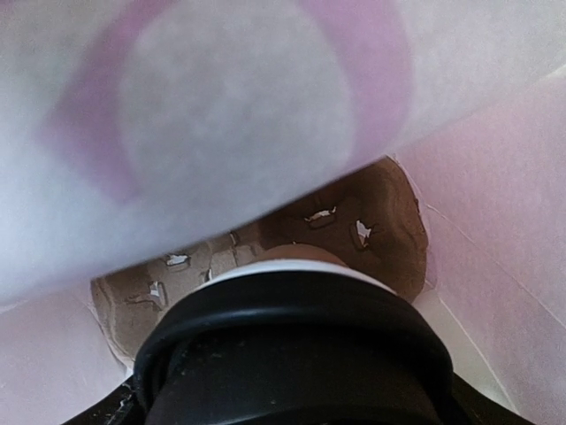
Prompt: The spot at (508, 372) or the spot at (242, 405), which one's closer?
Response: spot at (242, 405)

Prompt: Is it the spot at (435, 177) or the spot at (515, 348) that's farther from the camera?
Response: spot at (435, 177)

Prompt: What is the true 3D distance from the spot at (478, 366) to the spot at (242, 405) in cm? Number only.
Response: 27.4

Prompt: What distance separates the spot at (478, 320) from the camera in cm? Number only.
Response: 24.6

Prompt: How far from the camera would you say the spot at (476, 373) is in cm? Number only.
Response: 20.8

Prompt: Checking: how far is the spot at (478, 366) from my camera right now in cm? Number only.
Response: 21.2

